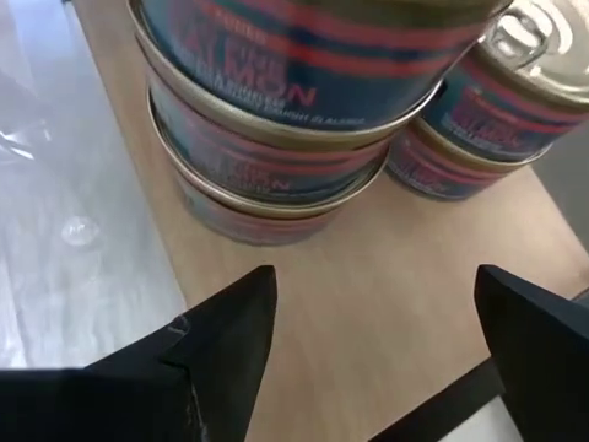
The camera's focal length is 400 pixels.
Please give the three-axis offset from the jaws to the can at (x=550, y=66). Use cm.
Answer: 5.7cm to the right / 5.7cm up / 4.6cm forward.
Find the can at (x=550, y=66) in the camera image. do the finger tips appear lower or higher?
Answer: Lower.
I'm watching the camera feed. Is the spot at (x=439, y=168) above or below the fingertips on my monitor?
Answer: Above.
